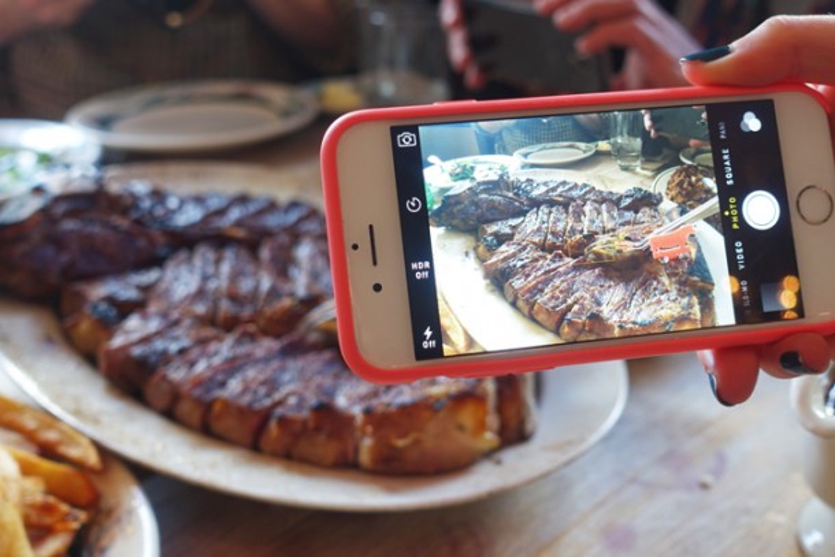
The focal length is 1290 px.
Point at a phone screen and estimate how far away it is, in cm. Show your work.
Pixel: (592, 227)
Edges: (403, 240), (789, 215)
Size in the image = sqrt((789 - 403)^2 + (240 - 215)^2) = 387 px
Actual size: about 10.4 cm
Depth = focal length * actual size / size in the image = 1290 * 10.4 / 387 = 34.7 cm
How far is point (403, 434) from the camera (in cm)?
39.4
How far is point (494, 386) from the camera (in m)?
0.41
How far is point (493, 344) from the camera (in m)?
0.34
